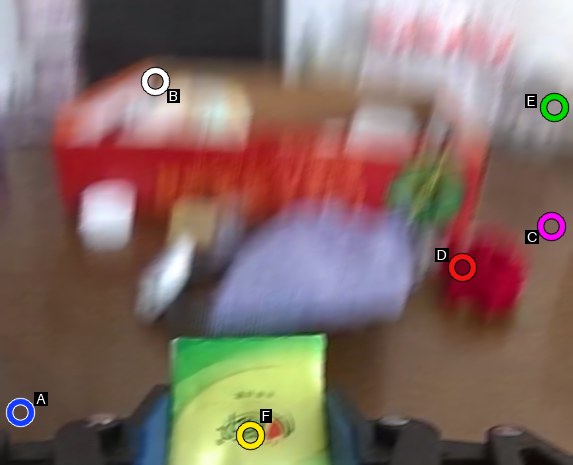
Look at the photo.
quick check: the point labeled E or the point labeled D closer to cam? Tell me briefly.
The point labeled D is in front.
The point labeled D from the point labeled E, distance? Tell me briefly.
About 0.409m apart.
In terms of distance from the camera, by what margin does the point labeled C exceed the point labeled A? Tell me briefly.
The point labeled C is 0.215m farther back.
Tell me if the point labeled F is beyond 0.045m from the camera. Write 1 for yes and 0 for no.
1
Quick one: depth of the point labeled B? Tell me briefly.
Around 0.568m.
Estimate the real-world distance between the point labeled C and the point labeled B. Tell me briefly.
0.443m
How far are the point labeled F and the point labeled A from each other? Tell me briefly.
Straight line: 0.171m.
